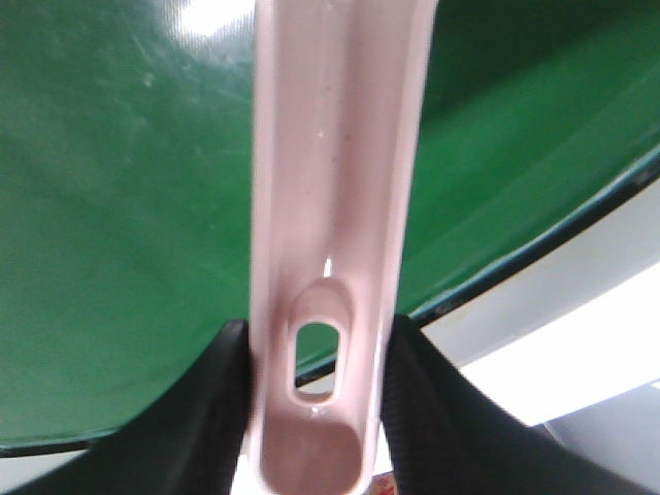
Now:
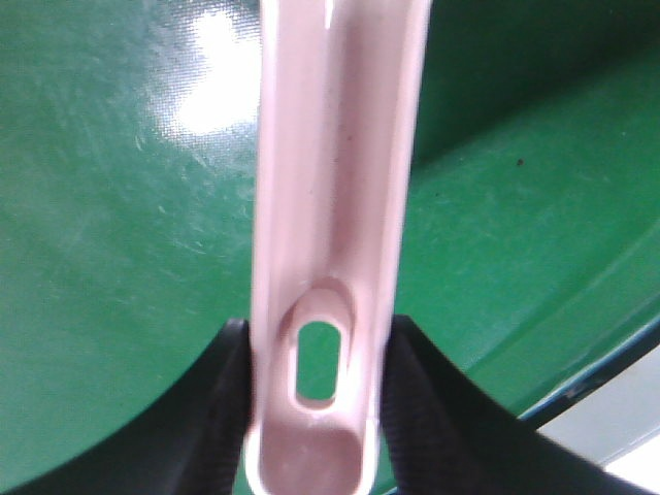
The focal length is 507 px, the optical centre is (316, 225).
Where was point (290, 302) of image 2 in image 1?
moved
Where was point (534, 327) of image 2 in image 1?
[615, 70]
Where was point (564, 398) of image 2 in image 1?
[632, 184]
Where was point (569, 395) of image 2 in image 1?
[639, 179]
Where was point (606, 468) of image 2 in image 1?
out of view
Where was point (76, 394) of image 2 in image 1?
[28, 191]
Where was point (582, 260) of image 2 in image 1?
out of view
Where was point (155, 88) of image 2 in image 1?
out of view
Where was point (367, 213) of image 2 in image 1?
moved
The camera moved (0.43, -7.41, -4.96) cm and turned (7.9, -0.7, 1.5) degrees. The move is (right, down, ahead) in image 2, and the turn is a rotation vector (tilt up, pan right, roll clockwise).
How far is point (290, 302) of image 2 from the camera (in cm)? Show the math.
In image 1: it moved, so can't triangulate
Depth by eye ≈ 12.0 cm
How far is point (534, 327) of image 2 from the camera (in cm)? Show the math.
In image 1: (615, 70)
Lens distortion: small
With the camera's turn undone = (615, 70) rotated by (-7.9, 0.7, -1.5) degrees = (610, 135)
Disparity in y = 135 − 327 = -192 px
Pixels from centre = 135 − 225 = -90 px
Depth = (focal length × move down − pixels from centre × move ahead) ÷ disparity = (507 × (-7.41) − (-90) × (-4.96)) ÷ (-192) = (-3756.87 − 446.4) ÷ (-192) = -4203.27 ÷ (-192) = 21.9 cm
